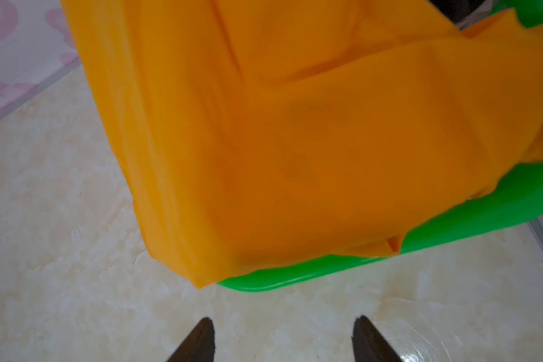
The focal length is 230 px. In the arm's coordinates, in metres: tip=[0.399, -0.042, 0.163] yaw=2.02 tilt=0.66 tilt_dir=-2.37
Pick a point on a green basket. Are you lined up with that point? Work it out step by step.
Green basket: pixel (490, 212)
Going straight down, the gripper lands at: (314, 272)
Gap right in the picture: about 0.104 m
Gap up in the picture: about 0.047 m
Picture right, in the arm's axes = (cos(yaw), sin(yaw)) = (cos(2.02), sin(2.02)) = (-0.434, 0.901)
Picture up, in the arm's axes = (-sin(yaw), cos(yaw)) = (-0.901, -0.434)
Move = gap right * picture right + gap up * picture up = 0.104 * (-0.434, 0.901) + 0.047 * (-0.901, -0.434) = (-0.087, 0.073) m
New position = tip + move = (0.399, -0.042) + (-0.087, 0.073) = (0.312, 0.031) m
Length of the move = sqrt((-0.087)^2 + 0.073^2) = 0.114 m
Lined up (within 0.02 m)? 0.114 >= 0.02, so no
